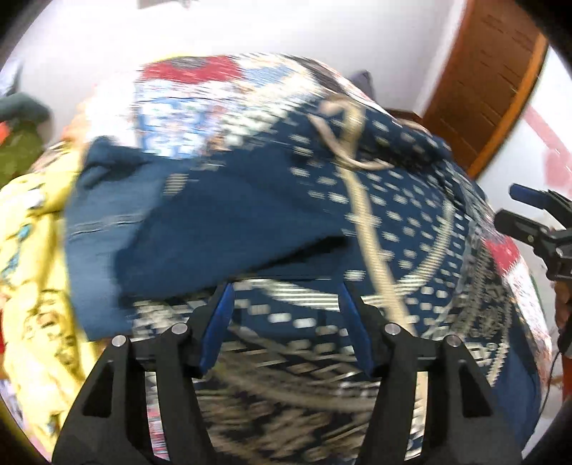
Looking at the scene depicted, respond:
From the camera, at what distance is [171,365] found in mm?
54

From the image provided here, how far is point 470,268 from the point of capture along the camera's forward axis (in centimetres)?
19.5

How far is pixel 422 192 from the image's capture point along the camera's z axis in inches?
9.20

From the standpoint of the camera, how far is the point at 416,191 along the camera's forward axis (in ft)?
0.755

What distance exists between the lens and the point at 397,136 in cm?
20.9

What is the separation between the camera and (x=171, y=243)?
183mm

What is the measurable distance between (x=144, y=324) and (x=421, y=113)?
2317 millimetres

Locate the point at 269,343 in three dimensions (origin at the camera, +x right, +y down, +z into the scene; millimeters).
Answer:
(-12, 78, 138)

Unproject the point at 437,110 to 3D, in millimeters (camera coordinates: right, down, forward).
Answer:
(1335, -1067, 1370)

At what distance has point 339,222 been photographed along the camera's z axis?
195 mm

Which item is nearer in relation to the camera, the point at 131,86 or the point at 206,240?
the point at 206,240

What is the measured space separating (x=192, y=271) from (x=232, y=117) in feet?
0.866

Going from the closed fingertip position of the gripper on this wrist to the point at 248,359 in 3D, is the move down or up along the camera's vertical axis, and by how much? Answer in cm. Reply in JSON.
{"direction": "down", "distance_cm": 5.3}

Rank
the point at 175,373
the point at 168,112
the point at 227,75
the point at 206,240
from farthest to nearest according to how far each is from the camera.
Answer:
the point at 227,75
the point at 168,112
the point at 206,240
the point at 175,373

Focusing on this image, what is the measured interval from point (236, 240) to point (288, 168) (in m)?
0.089

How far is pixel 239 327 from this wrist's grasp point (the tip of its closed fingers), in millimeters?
48

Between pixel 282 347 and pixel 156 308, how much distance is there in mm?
114

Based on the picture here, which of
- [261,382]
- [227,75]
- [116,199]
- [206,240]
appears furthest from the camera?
[227,75]

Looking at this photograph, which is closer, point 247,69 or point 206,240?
point 206,240

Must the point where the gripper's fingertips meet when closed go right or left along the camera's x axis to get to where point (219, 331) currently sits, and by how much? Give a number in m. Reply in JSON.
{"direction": "left", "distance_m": 0.029}

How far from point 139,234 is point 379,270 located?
23.7 centimetres

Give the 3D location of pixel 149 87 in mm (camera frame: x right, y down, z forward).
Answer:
(-248, -262, 275)

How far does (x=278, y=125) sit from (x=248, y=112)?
84mm

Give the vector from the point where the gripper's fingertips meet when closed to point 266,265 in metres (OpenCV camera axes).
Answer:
(-0.015, -0.008, 0.042)

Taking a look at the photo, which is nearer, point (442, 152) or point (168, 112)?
point (442, 152)

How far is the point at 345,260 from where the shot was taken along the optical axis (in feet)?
0.591

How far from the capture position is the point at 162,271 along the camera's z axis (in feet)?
0.556
